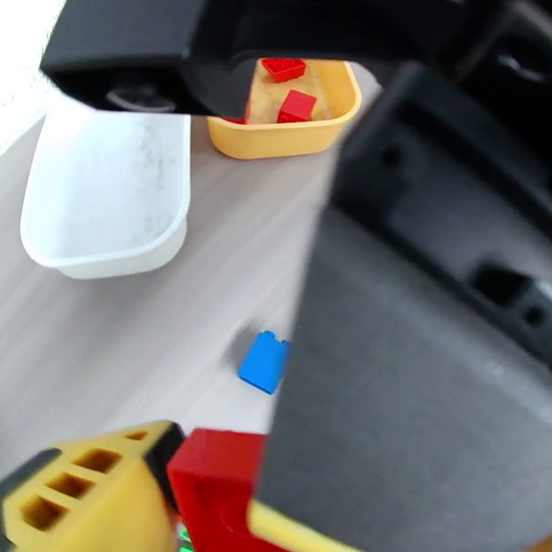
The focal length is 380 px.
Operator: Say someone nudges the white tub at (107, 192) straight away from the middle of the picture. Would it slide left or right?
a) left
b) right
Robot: a
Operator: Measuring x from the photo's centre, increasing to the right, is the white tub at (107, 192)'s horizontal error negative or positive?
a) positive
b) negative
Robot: b
